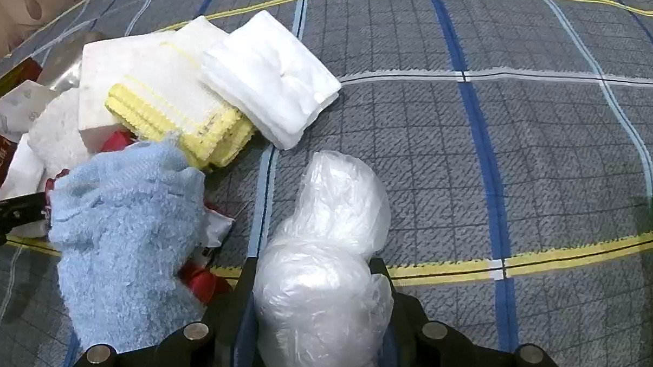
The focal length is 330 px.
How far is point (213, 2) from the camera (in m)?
0.278
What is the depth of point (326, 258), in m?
0.095
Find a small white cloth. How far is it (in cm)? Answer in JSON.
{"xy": [260, 67], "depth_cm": 14.9}
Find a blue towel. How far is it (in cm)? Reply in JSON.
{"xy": [127, 214], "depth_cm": 10.3}
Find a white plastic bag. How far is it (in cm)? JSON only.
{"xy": [323, 311], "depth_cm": 8.8}
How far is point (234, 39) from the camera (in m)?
0.148
